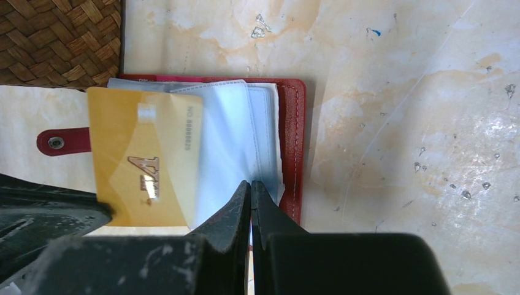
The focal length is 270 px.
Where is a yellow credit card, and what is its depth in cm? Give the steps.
Location: (145, 123)
Edge pixels: (93, 156), (198, 156)
Span in pixels = 198 - 93 = 105 px
Actual span ≈ 5.5 cm
Distance = focal length × actual span / span in pixels = 270 × 5.5 / 105 = 14.1 cm
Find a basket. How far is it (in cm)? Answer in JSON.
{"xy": [60, 34], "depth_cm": 14.8}
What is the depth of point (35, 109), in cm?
27.5
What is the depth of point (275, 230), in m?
0.08
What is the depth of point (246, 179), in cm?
14.8
